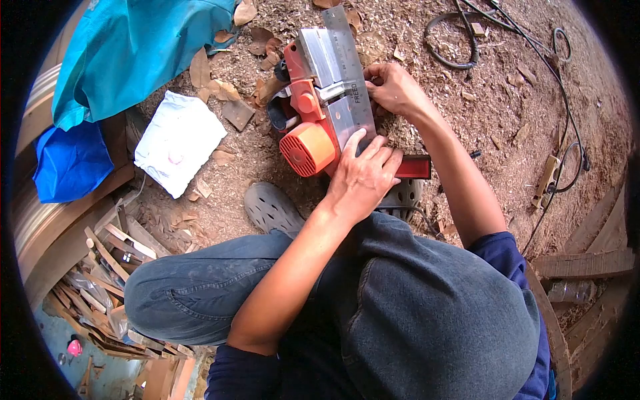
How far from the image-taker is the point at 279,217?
18.22 inches

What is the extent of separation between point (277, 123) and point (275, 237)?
0.230 meters

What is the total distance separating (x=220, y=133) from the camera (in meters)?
0.402

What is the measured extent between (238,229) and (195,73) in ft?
1.470

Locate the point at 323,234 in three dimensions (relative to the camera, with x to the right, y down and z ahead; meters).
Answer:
(-0.005, 0.047, 0.283)

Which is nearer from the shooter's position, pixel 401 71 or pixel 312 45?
pixel 312 45

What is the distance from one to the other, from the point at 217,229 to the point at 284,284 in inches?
17.82

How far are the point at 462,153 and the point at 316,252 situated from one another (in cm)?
25.2

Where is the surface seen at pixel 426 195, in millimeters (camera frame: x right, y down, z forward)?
(230, -11, 440)

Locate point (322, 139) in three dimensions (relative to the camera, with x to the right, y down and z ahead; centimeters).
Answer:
(-0.7, -8.8, 28.8)

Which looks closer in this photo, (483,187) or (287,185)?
(483,187)

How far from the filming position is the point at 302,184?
1.533 ft

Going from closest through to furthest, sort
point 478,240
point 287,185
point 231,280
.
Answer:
point 478,240 → point 231,280 → point 287,185

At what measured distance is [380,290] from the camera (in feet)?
0.487

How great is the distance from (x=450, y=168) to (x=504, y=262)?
0.518 ft

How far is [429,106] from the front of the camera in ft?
0.809

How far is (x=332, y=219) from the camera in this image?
28.8 centimetres

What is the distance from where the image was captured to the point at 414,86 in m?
0.251

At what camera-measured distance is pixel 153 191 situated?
547 millimetres

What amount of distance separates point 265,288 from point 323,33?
1.254 ft

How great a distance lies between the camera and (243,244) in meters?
0.364

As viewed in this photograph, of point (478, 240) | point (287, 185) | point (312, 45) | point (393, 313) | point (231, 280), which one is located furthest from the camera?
point (287, 185)

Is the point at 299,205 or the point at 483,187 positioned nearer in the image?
the point at 483,187
